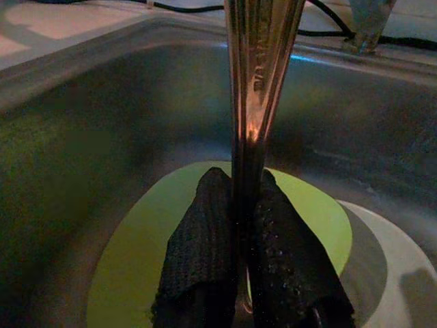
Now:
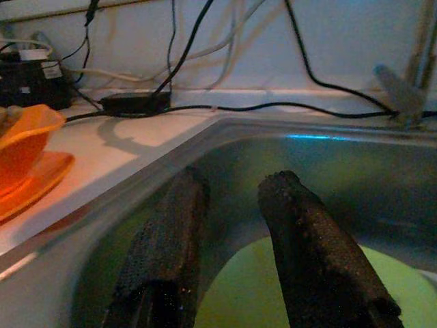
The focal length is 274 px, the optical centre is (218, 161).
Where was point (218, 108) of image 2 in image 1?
[154, 4]
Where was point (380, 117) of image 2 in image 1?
[335, 37]
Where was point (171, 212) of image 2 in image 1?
on the gripper
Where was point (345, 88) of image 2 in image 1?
out of view
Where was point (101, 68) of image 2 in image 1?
out of view
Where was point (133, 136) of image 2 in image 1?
[31, 23]
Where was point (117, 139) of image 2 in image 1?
[7, 25]
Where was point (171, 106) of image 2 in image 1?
out of view
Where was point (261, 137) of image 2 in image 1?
[199, 45]
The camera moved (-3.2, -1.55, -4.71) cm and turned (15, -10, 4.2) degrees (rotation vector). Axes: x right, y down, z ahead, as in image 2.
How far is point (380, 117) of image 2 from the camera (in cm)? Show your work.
Match in image 1: (335, 37)
Lens distortion: small
Without the rotation = (335, 37) rotated by (-15, 10, -4.2) degrees = (376, 99)
Parallax in y = 99 - 117 = -18 px
Pixels from centre = 99 - 161 = -62 px
Depth = (focal length · move down - pixels from centre · move ahead) / parallax = (274 · (-1.55) - (-62) · (-4.71)) / (-18) = (-424.7 - 292.02) / (-18) = -716.72 / (-18) = 39.8 cm
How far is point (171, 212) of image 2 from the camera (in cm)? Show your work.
Match in image 1: it moves with the camera, so can't triangulate
Estimated depth ≈ 7.2 cm
